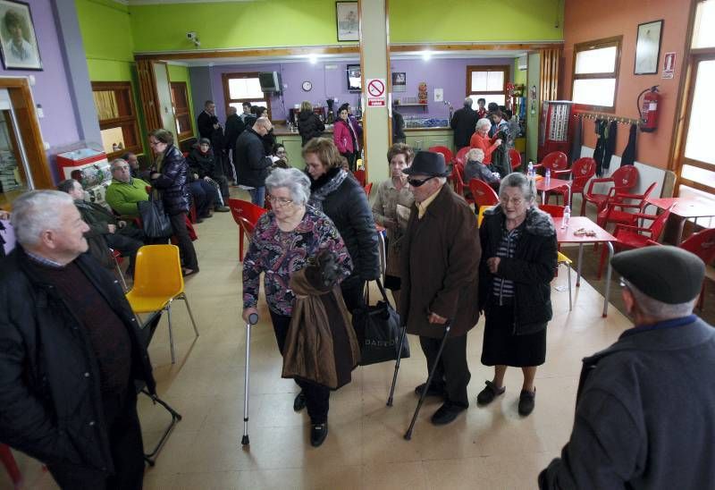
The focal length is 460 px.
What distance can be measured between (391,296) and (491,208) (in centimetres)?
208

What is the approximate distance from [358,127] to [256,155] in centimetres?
379

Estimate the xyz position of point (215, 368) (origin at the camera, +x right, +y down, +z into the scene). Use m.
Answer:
(-1.05, 0.92, 3.44)

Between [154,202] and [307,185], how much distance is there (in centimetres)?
294

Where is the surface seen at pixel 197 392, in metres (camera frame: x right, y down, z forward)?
(-1.10, 1.01, 3.18)

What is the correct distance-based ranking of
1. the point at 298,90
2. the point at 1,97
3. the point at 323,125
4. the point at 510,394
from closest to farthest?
1. the point at 510,394
2. the point at 1,97
3. the point at 323,125
4. the point at 298,90

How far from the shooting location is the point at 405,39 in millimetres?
8891

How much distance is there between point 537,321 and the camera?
246 cm

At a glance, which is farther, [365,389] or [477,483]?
[365,389]

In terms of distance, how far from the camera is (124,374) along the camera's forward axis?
2.00 metres

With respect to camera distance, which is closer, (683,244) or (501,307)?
(501,307)

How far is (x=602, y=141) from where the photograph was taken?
737cm

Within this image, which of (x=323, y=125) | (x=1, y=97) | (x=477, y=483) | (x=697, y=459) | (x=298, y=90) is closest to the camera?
(x=697, y=459)

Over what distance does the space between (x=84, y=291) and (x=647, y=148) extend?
697cm

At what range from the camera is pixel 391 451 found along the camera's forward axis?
2.57 m

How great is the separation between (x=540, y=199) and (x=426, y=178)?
5357 millimetres

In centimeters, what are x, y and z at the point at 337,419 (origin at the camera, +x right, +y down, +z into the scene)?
(-12, 107, 285)

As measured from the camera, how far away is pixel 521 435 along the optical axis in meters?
2.63

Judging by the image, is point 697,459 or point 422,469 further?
point 422,469

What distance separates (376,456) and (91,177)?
5140 millimetres

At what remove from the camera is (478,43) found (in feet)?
29.3

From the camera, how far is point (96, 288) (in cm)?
187

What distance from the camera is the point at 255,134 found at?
5.80 meters
